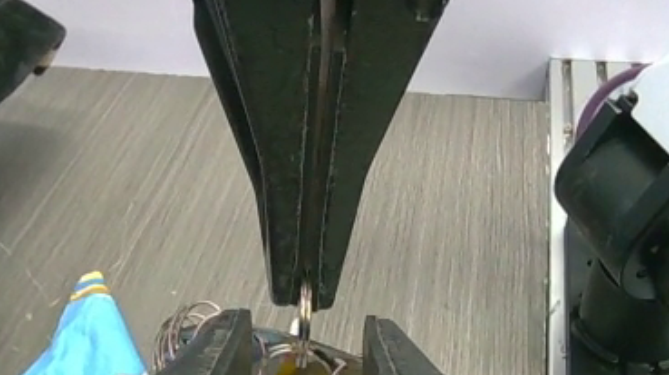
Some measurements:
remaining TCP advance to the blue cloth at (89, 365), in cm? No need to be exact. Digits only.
13

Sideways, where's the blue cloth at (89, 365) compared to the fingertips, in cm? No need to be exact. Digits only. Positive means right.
-13

